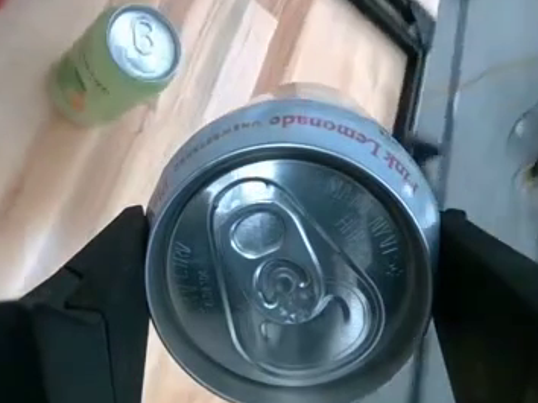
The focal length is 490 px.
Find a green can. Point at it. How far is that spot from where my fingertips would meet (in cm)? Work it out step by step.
Where the fingertips would meet: at (294, 235), depth: about 10.9 cm
Green can: at (116, 67), depth: about 32.2 cm
Ahead = object depth - fingertip depth = 32.2 - 10.9 = 21.3 cm
Right of the fingertips: about -9.7 cm
Down from the fingertips: about -7.4 cm
Straight-line distance = sqrt(ahead^2 + right^2 + down^2) = sqrt(21.3^2 + (-9.7)^2 + (-7.4)^2) = 24.5 cm
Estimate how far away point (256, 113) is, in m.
0.095
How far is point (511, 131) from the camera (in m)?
2.711
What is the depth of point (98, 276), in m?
0.069
